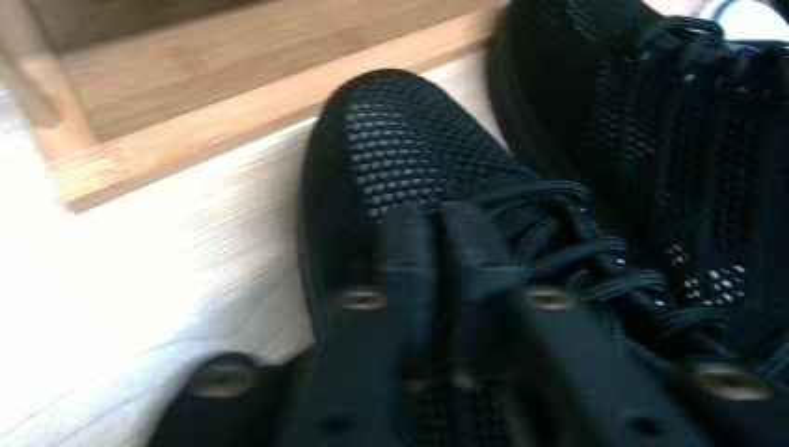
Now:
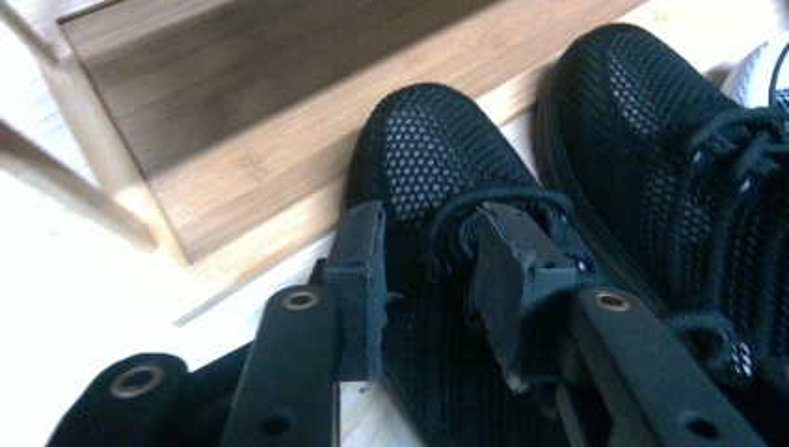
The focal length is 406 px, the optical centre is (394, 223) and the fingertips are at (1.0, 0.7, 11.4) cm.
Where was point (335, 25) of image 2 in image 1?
out of view
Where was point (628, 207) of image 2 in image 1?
[576, 117]
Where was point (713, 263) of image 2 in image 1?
[660, 154]
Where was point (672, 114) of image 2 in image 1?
[623, 25]
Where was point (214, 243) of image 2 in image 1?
[132, 126]
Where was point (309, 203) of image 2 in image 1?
[248, 99]
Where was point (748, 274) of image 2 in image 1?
[693, 159]
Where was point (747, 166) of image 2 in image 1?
[690, 58]
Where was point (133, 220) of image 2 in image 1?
[34, 89]
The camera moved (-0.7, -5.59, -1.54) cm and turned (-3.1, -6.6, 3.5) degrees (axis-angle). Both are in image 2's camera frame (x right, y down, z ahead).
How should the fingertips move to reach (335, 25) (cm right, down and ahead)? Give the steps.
In image 1: out of view, so can't triangulate
Estimated depth ≈ 26.3 cm
Right of the camera ≈ -3.9 cm
Down from the camera ≈ -13.0 cm
Offset = (right, down, depth) - fingertips = (-3.9, -13.0, 26.3) - (1.0, 0.7, 11.4) = (-4.9, -13.7, 14.9) cm
Between the fingers? no
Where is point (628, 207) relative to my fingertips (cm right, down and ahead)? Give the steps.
In image 1: (576, 117)
Lens distortion: small
Corrected for the turn = (576, 117) rotated by (3.1, 6.6, -3.5) degrees = (631, 72)
Disparity in y = 72 - 207 = -135 px
Pixels from centre = 72 - 223 = -151 px
Depth = (focal length · move down - pixels from centre · move ahead) / disparity = (406 · (-5.59) - (-151) · (-1.54)) / (-135) = (-2269.54 - 232.54) / (-135) = -2502.08 / (-135) = 18.5 cm
Right of the camera = (x - centre x) · depth / focal length = (628 - 394) · 18.5 / 406 = 10.7 cm
Down from the camera = (y - centre y) · depth / focal length = (207 - 223) · 18.5 / 406 = -0.7 cm
Offset = (right, down, depth) - fingertips = (10.7, -0.7, 18.5) - (1.0, 0.7, 11.4) = (9.7, -1.4, 7.1) cm
Between the fingers? no
